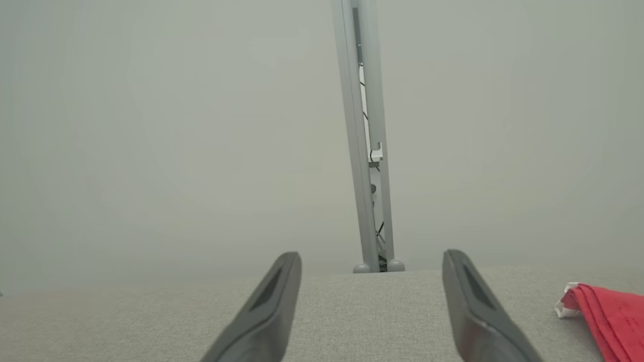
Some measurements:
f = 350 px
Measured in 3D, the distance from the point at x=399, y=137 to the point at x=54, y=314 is 61.5 centimetres.
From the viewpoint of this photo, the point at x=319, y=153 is 72.5 centimetres away.
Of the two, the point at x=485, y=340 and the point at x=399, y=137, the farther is the point at x=399, y=137.
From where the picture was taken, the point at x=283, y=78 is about 70.7 centimetres away.
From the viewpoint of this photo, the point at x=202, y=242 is 80.2 centimetres away.
